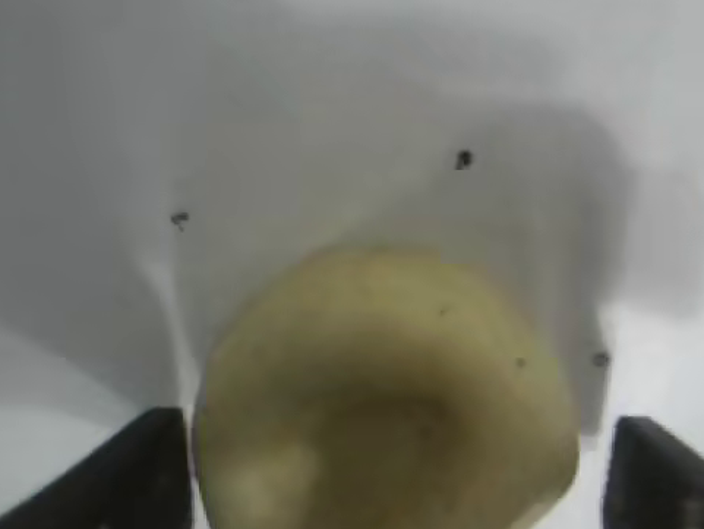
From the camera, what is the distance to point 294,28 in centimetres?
10.5

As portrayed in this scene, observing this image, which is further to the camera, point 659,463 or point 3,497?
point 3,497

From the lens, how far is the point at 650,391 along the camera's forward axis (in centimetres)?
12.0

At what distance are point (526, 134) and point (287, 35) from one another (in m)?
0.036

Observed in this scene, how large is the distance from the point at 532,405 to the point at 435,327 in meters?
0.017

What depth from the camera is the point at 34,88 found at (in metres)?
0.111

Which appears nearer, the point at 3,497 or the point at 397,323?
the point at 397,323

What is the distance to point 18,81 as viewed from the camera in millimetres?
111

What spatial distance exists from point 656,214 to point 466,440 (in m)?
0.046

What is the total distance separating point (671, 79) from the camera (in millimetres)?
106

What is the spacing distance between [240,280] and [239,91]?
28 millimetres

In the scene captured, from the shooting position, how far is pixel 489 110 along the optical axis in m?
0.107

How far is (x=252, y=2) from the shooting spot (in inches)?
4.12

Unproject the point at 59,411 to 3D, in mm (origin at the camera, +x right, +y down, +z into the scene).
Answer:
(-47, 24, 126)

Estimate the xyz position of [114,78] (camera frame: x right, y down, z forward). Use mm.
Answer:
(-33, -26, 110)

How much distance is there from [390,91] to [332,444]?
49 millimetres

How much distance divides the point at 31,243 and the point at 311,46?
0.052 metres

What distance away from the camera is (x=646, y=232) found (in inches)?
4.43

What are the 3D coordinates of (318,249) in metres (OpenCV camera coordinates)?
(-0.005, -0.002, 0.113)

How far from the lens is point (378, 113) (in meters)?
0.107
